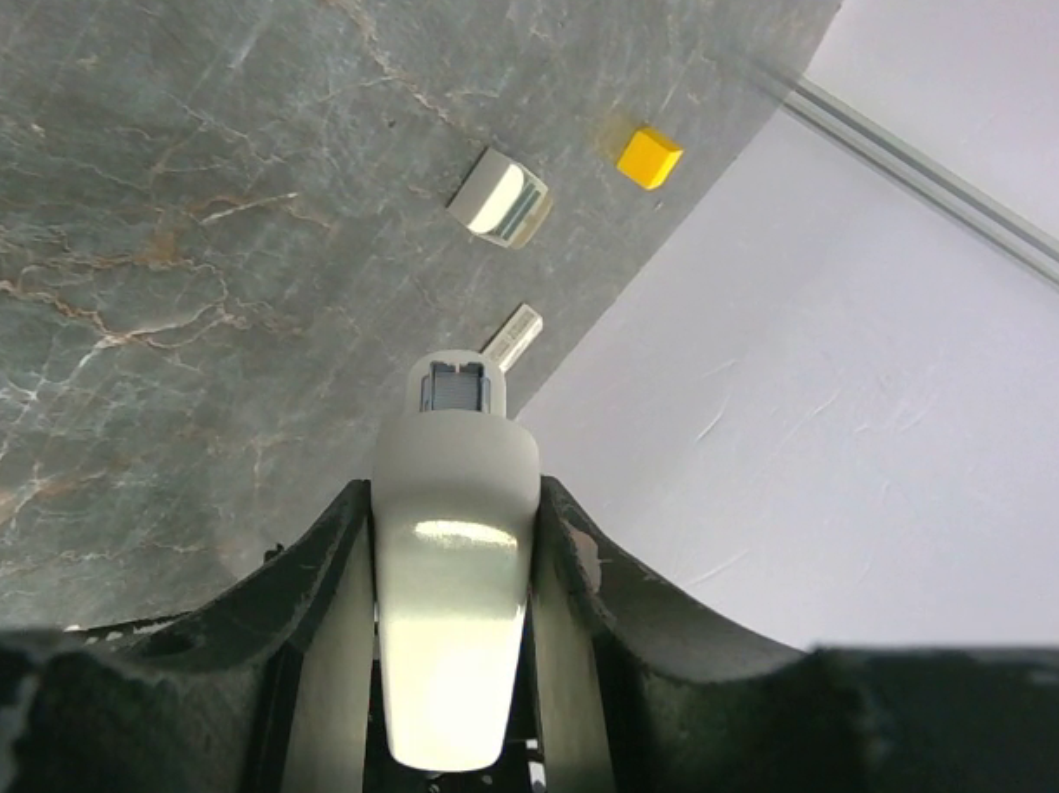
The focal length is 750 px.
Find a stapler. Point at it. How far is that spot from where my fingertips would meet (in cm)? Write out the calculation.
Where the fingertips would meet: pixel (452, 496), depth ≈ 14.9 cm
Stapler: pixel (456, 556), depth ≈ 12.8 cm
Forward = object depth - fingertip depth = 12.8 - 14.9 = -2.1 cm
Right of the fingertips ≈ 0.1 cm
Down from the fingertips ≈ 0.8 cm
Straight-line distance = √(forward² + right² + down²) = √((-2.1)² + 0.1² + 0.8²) = 2.2 cm
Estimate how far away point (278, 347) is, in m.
0.261
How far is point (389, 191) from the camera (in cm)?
24.9
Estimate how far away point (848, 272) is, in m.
0.820
